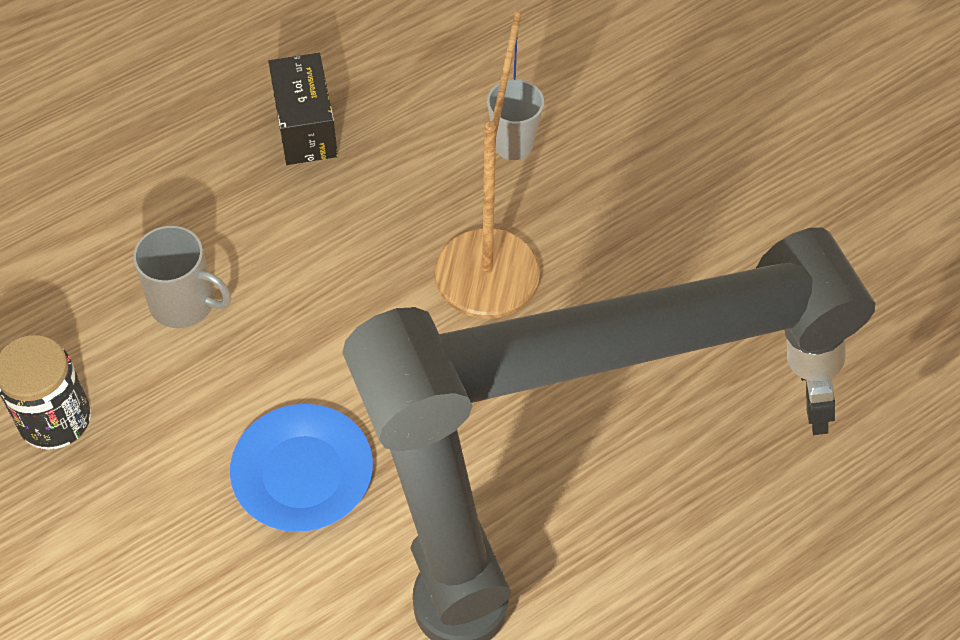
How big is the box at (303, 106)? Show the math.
True size ≈ 14.0 cm
Edges: (294, 56), (313, 160)
Size in pixels = sqrt((313 - 294)^2 + (160 - 56)^2) = 106 px
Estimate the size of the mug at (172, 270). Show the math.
True size ≈ 12.6 cm
Edges: (150, 231), (200, 320)
Size in pixels = sqrt((200 - 150)^2 + (320 - 231)^2) = 102 px
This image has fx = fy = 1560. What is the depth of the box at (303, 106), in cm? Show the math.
Depth = focal length * true size / size in pixels = 1560 * 14.0 / 106 = 206.0 cm
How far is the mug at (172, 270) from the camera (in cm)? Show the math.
Depth = focal length * true size / size in pixels = 1560 * 12.6 / 102 = 192.7 cm
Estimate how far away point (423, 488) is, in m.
1.403
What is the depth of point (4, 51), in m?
2.182
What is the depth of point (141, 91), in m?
2.145
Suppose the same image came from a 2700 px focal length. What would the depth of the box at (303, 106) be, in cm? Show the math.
Depth = focal length * true size / size in pixels = 2700 * 14.0 / 106 = 356.6 cm
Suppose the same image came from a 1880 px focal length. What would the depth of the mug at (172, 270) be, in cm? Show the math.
Depth = focal length * true size / size in pixels = 1880 * 12.6 / 102 = 232.2 cm
